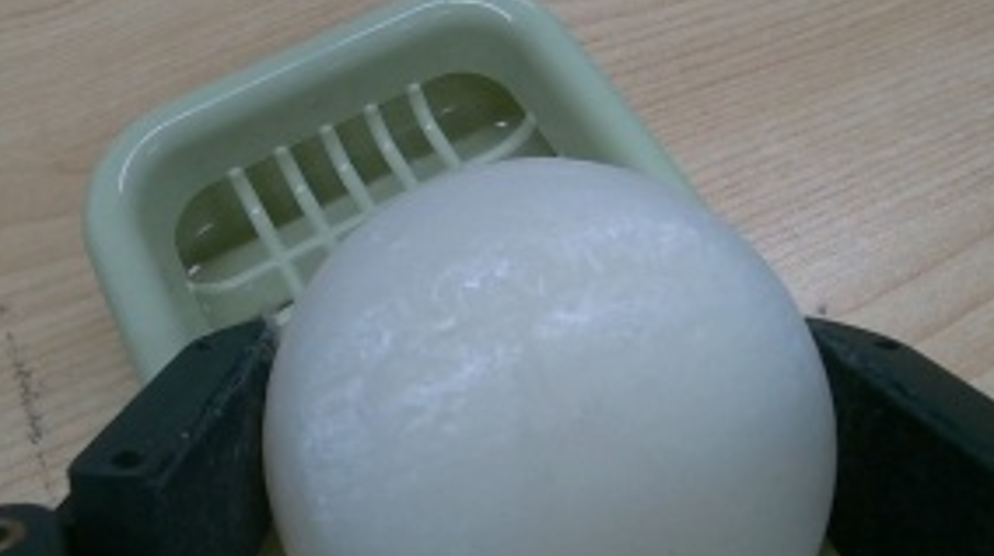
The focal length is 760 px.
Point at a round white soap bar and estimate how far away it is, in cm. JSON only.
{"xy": [547, 431], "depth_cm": 7.0}
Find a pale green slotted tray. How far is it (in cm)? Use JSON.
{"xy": [449, 85], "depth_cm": 13.8}
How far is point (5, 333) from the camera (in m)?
0.143
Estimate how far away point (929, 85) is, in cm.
16.3
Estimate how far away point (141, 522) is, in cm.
6.5
